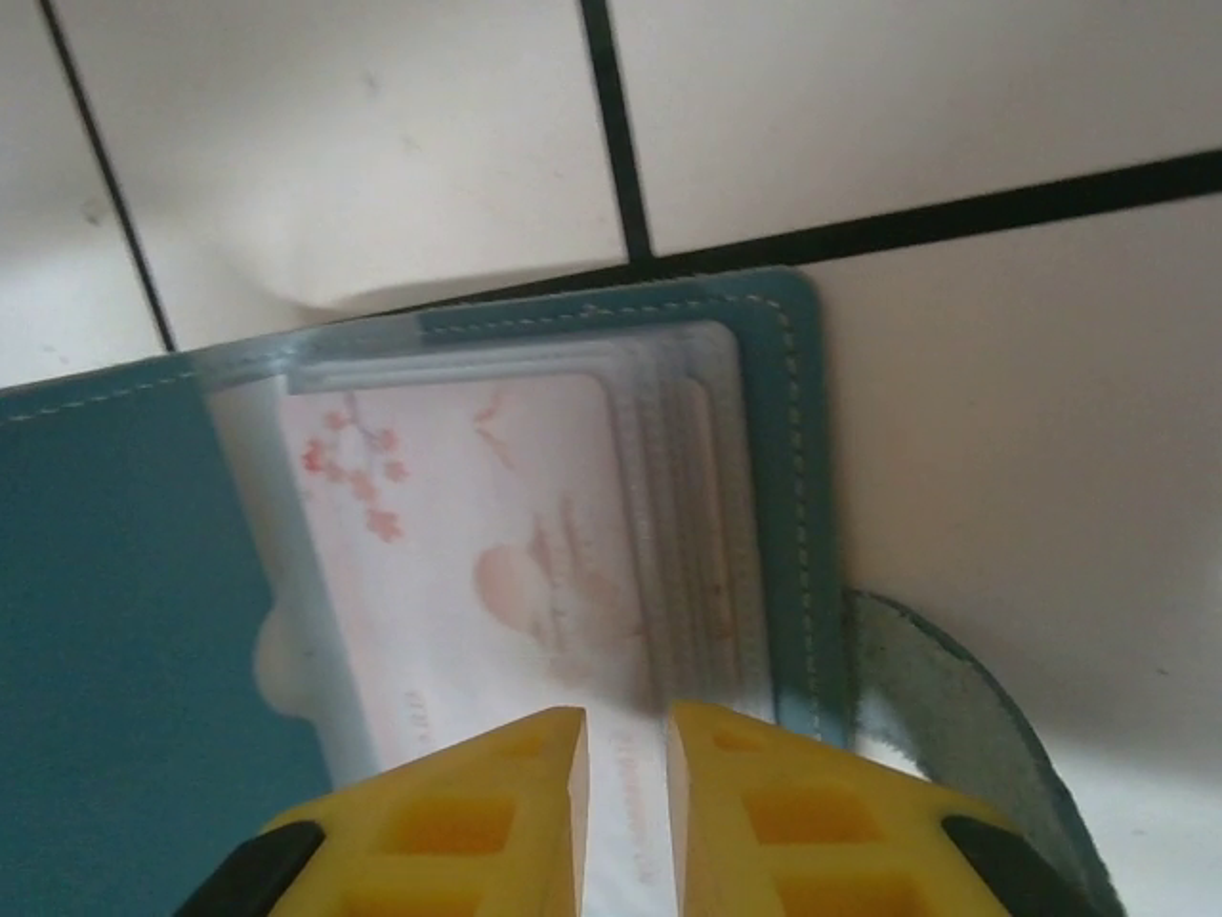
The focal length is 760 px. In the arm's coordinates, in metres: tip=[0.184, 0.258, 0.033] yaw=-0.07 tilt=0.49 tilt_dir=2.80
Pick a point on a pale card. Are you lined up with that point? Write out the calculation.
Pale card: at (480, 556)
Going straight down, the gripper lands at: (654, 708)
Gap right in the picture ≈ -0.024 m
Gap up in the picture ≈ 0.018 m
Picture right, in the arm's axes = (cos(yaw), sin(yaw)) = (cos(-0.07), sin(-0.07)) = (0.998, -0.070)
Picture up, in the arm's axes = (-sin(yaw), cos(yaw)) = (0.070, 0.998)
Move = gap right · picture right + gap up · picture up = -0.024 · (0.998, -0.070) + 0.018 · (0.070, 0.998) = (-0.023, 0.020) m
Goal = tip + move = (0.184, 0.258) + (-0.023, 0.020) = (0.161, 0.278) m
Distance to move = √((-0.023)² + 0.020²) = 0.030 m
Lined up (within 0.02 m)? 0.030 ≥ 0.02, so no
